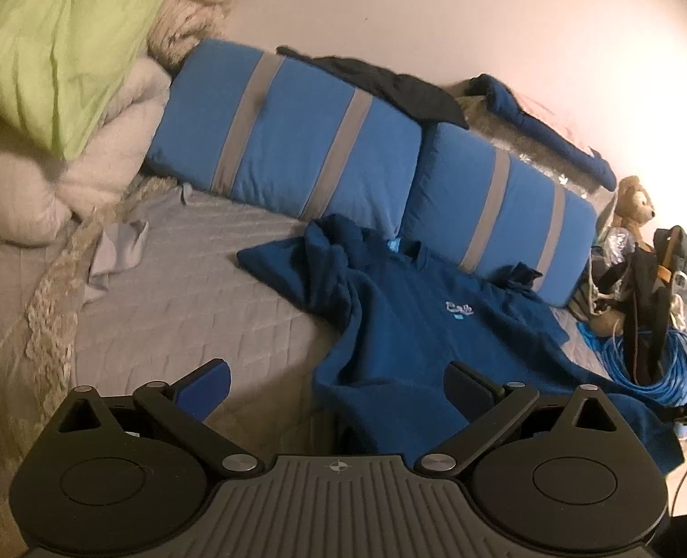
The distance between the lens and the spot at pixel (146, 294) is 0.34 m.
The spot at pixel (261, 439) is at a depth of 0.26 m.
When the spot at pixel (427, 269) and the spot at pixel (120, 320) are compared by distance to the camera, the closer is the spot at pixel (120, 320).
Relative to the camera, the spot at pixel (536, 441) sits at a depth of 0.06 m.
